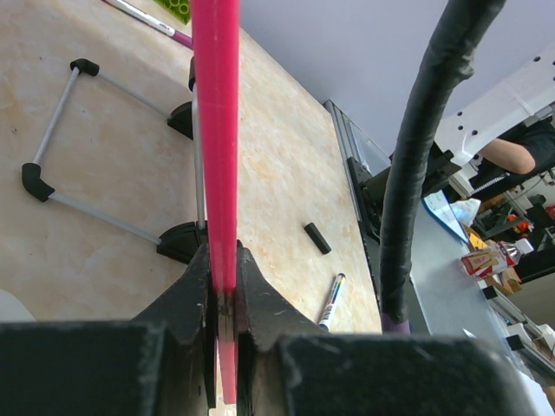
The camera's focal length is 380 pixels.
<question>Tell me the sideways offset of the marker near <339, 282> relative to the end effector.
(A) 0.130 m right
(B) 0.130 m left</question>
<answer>A</answer>
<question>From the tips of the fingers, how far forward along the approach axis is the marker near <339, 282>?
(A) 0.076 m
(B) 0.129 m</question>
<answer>B</answer>
